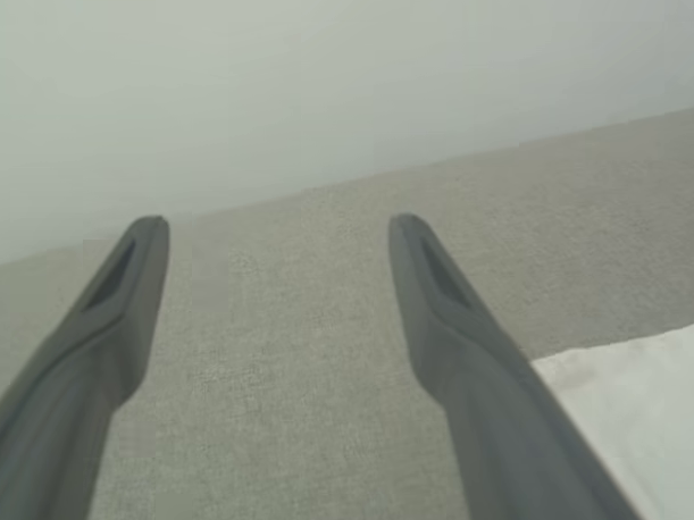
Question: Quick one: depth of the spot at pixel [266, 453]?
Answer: 26.1 cm.

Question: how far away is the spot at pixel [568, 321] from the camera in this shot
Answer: 29.5 cm.

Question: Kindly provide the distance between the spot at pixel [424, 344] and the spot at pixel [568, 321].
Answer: 23.1 cm.

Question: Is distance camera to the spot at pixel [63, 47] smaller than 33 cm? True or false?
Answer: False.

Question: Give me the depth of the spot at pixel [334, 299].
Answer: 33.8 cm.

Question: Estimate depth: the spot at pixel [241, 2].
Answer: 53.9 cm.

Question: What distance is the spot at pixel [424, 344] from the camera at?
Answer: 8.7 cm.

